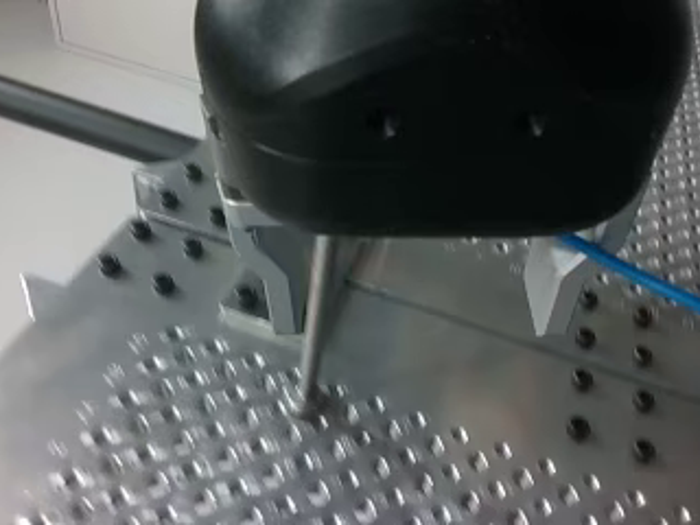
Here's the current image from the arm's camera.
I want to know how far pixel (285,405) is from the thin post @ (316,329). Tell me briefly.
Roughly 5 cm in a straight line.
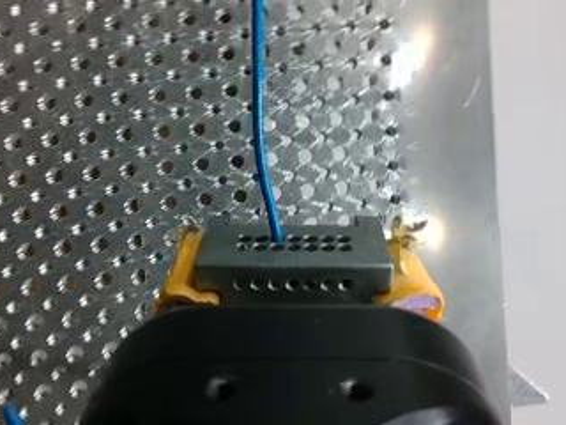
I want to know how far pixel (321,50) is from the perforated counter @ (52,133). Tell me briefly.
Roughly 16 cm in a straight line.
